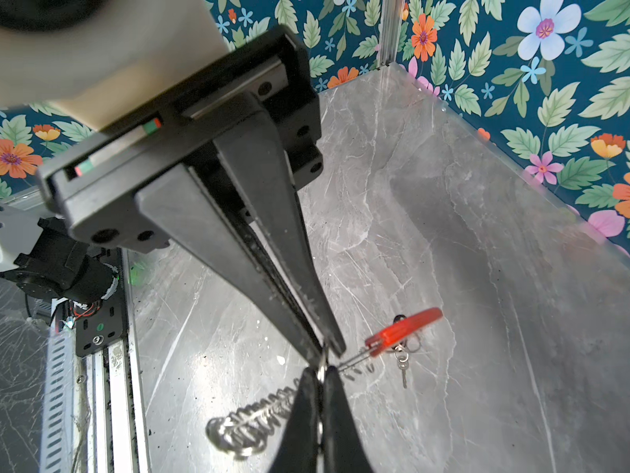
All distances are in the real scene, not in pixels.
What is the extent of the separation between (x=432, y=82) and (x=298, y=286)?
71.4cm

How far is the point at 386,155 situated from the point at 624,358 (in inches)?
17.32

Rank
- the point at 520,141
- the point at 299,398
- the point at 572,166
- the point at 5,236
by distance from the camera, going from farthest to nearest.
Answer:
the point at 520,141, the point at 572,166, the point at 5,236, the point at 299,398

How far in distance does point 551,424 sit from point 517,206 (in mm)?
302

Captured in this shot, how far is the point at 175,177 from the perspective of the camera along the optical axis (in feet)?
0.27

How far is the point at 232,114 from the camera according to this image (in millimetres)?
85

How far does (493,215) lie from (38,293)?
685mm

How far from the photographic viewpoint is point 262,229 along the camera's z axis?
0.284 feet

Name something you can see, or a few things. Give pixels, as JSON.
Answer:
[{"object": "keyring", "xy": [403, 359]}]

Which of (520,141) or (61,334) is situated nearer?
(61,334)

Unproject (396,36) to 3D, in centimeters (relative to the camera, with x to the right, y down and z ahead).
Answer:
(21.1, -48.6, 66.8)

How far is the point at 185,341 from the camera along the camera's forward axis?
403 millimetres

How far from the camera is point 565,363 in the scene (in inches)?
13.49

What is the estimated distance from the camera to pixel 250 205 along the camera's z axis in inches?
3.37

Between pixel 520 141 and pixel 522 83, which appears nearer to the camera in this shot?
pixel 522 83

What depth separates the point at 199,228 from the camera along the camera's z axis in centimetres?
8.4

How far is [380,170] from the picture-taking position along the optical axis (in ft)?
1.71

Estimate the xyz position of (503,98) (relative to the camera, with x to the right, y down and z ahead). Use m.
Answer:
(0.358, -0.246, 0.491)
